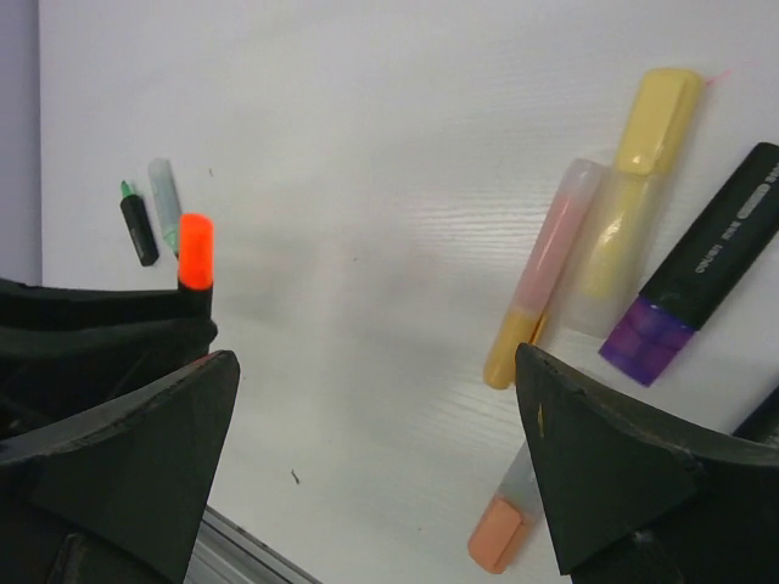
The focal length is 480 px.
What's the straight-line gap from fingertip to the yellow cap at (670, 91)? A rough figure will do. Close to 16 centimeters.
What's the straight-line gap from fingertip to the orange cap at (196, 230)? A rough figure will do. Close to 14 centimeters.
